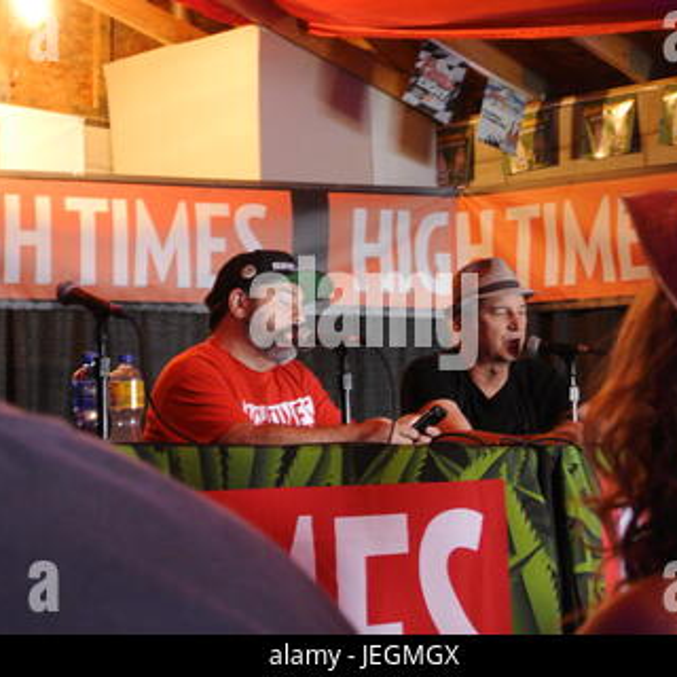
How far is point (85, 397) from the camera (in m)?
4.820
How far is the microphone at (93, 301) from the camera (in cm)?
390.0
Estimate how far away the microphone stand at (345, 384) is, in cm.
409.8
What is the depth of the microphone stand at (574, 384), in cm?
402.7
